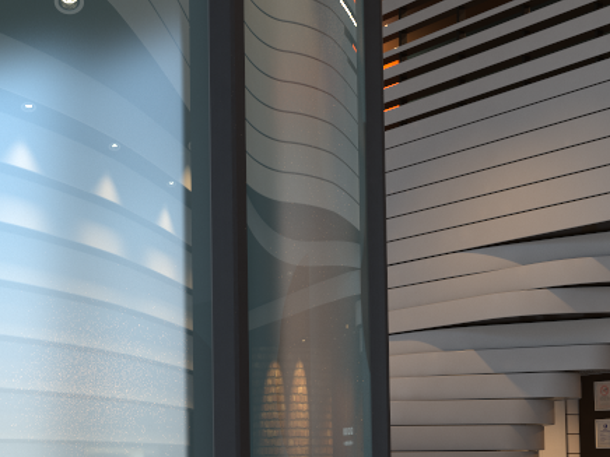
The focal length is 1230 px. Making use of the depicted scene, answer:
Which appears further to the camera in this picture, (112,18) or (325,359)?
(325,359)

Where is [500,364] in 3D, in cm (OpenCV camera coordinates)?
(136, 96, 877)

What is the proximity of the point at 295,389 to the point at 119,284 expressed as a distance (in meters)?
0.33

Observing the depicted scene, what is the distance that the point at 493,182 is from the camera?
8909mm

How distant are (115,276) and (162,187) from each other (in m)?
0.11

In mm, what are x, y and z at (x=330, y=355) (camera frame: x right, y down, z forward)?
(30, 146, 1424)

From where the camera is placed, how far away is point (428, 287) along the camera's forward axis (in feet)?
30.4

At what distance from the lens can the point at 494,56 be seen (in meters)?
9.05

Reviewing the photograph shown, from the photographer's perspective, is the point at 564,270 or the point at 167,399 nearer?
the point at 167,399

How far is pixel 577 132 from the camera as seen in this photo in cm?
841

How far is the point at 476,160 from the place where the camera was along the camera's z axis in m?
9.06

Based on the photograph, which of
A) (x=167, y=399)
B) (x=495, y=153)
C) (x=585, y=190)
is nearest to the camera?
(x=167, y=399)

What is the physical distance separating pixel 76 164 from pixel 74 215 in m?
0.04

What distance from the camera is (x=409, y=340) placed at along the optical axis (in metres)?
9.30

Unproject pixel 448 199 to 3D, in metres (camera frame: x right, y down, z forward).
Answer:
(1.03, -0.20, 9.21)

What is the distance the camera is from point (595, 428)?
11.5 metres

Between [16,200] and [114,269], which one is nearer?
[16,200]

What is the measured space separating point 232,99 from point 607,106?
24.2ft

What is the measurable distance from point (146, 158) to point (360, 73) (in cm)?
69

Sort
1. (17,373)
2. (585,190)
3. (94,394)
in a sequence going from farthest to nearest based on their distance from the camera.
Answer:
(585,190) → (94,394) → (17,373)

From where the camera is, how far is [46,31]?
1.01 metres

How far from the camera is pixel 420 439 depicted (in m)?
8.47

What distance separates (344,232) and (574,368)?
24.2ft
